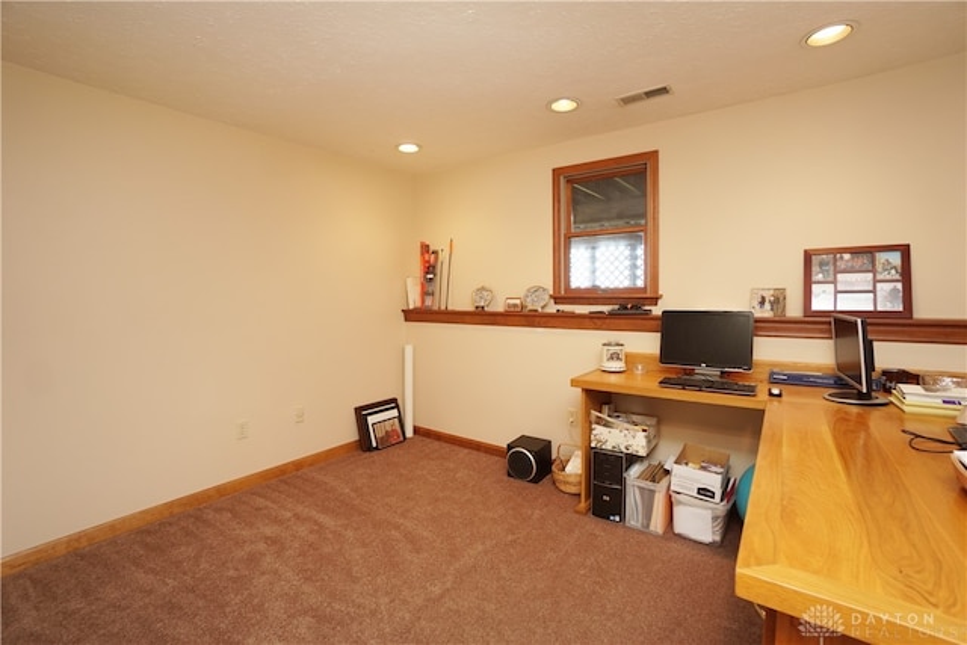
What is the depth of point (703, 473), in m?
2.23
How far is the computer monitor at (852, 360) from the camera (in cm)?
190.9
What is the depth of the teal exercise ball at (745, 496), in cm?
226.2
